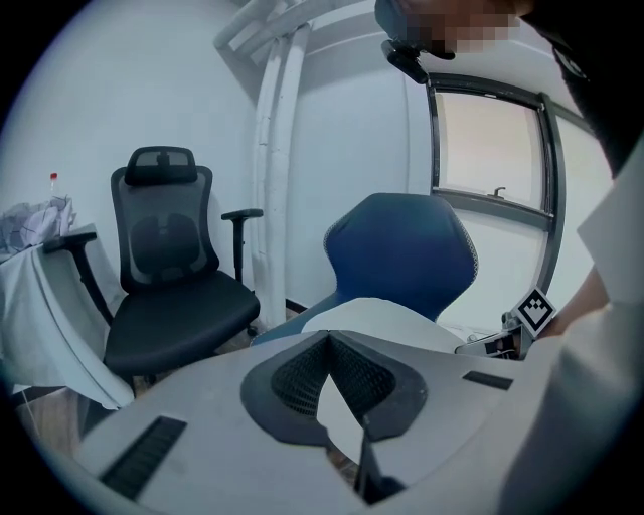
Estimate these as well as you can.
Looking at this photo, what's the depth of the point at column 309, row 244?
The distance between the lens and the point at column 309, row 244 is 87.1cm.
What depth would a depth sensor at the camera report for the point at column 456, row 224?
The z-distance from the camera to the point at column 456, row 224 is 32.2cm.
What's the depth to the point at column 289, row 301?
The camera sees the point at column 289, row 301 at a depth of 109.1cm.
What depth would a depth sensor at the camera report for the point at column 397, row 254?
The point at column 397, row 254 appears at a camera distance of 42.3cm.
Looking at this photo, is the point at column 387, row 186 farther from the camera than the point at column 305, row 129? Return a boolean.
false
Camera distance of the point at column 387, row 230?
The picture puts the point at column 387, row 230 at a depth of 44.0cm.
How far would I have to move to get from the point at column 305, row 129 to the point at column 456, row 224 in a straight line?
Between the point at column 305, row 129 and the point at column 456, row 224, the distance is 88.4cm.
